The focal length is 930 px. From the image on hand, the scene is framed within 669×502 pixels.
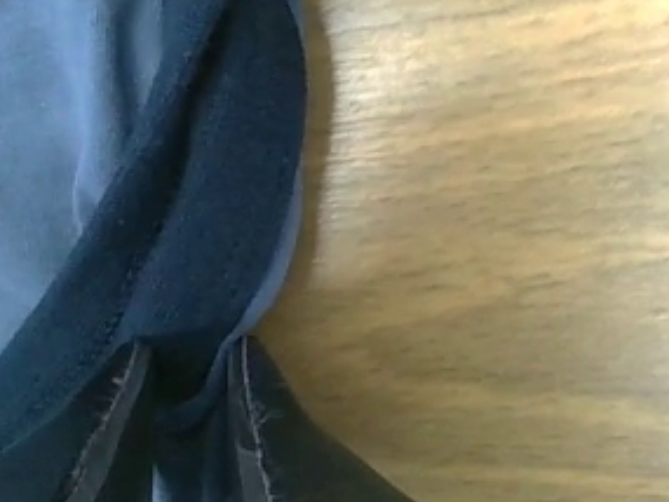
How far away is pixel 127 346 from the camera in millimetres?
134

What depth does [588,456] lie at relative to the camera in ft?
0.470

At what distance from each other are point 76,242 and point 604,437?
88 millimetres

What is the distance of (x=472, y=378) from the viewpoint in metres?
0.144

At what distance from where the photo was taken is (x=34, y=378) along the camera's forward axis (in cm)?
15.8

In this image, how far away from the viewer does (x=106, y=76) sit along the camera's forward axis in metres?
0.144

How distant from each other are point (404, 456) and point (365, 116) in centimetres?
5.4

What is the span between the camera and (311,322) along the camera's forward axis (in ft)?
0.484

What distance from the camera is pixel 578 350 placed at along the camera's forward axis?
0.140 metres

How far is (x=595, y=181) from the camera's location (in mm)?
134

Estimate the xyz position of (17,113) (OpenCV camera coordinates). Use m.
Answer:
(-0.053, -0.023, 0.151)

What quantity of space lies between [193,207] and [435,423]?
50mm

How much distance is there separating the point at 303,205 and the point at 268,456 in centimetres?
5.7

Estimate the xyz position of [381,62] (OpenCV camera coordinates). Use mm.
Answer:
(7, -27, 136)

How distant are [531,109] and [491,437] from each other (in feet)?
0.164

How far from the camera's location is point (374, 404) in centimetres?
14.8

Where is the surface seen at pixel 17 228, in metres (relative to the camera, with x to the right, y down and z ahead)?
(-0.055, -0.004, 0.155)

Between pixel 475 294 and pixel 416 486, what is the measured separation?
3.3cm
